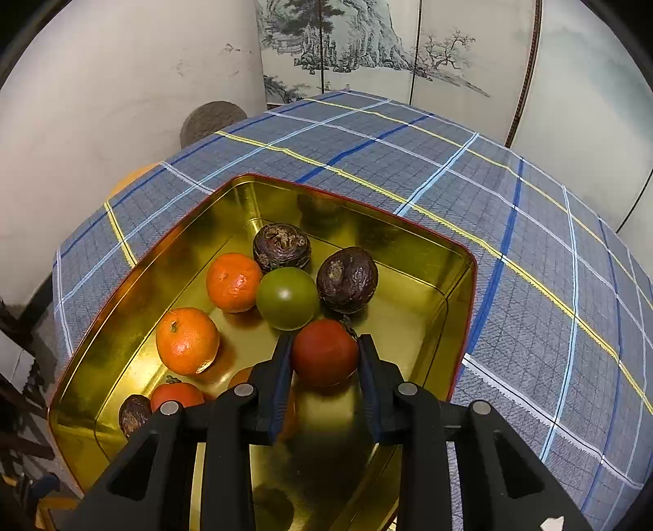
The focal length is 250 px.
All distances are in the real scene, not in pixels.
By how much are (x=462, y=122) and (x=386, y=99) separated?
17.40 inches

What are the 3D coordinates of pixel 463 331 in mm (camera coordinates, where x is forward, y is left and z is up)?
(100, -63, -25)

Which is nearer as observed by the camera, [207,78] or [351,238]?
[351,238]

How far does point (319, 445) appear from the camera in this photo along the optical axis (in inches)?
4.54

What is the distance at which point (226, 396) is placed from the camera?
0.07 meters

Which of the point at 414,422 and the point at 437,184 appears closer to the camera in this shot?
the point at 414,422

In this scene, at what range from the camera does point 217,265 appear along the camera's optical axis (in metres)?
0.14

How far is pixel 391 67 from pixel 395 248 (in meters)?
1.10

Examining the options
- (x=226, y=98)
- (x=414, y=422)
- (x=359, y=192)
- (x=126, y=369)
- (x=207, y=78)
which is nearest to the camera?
(x=414, y=422)

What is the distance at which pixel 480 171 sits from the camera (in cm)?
27.5

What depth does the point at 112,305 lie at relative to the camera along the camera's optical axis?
11.0 cm

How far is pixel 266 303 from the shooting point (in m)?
0.14

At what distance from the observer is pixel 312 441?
0.382 ft

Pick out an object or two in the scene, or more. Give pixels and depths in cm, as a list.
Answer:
- red tin (412, 241): 14.7 cm
- red tomato (324, 351): 10.5 cm
- green fruit (287, 297): 13.2 cm

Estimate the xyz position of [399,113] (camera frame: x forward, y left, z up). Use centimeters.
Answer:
(39.4, -14.5, 31.6)

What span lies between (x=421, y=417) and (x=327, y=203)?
13.4 cm

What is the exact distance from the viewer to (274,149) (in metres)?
0.30

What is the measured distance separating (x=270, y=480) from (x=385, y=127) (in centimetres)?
44.4
